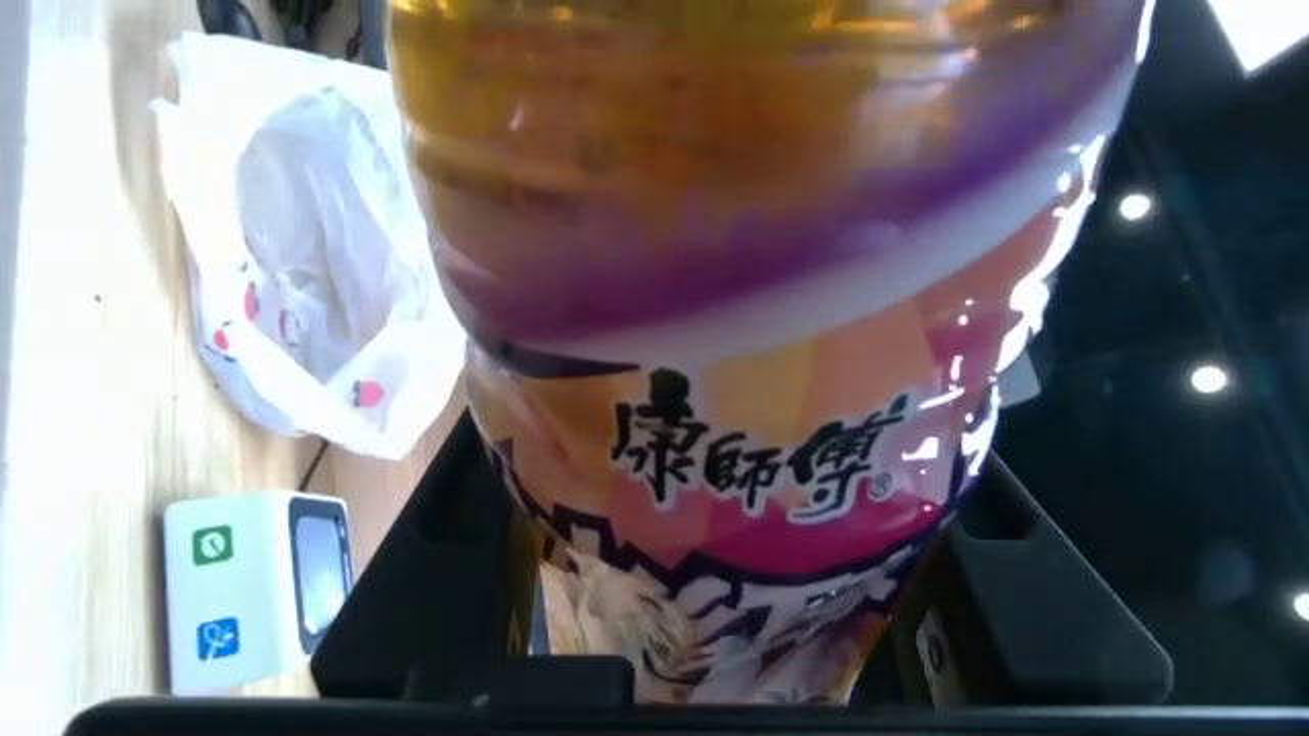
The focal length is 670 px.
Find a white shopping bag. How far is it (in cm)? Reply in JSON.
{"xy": [330, 334], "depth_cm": 68.7}
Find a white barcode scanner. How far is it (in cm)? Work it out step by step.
Location: (256, 544)
Endpoints: (254, 493), (263, 677)
Span in the image = sqrt((263 - 254)^2 + (677 - 493)^2) = 184 px
Real span: about 9.2 cm
Depth = focal length * real span / span in the image = 670 * 9.2 / 184 = 33.5 cm
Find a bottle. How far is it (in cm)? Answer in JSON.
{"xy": [751, 187], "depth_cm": 5.2}
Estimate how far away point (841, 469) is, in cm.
6.5
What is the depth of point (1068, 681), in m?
0.06
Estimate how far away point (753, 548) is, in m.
0.07
